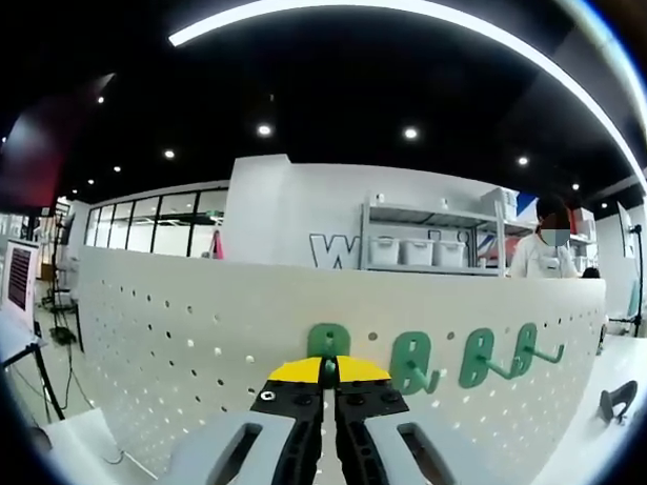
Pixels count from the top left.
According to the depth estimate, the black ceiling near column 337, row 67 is 167cm from the camera.
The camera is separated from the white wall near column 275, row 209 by 246cm.
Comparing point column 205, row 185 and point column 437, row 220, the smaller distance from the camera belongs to point column 437, row 220.
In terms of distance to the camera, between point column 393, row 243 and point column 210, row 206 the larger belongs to point column 210, row 206.
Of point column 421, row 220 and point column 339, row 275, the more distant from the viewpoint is point column 421, row 220.
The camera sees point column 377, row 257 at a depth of 196cm.
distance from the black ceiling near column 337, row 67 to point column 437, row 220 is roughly 194cm
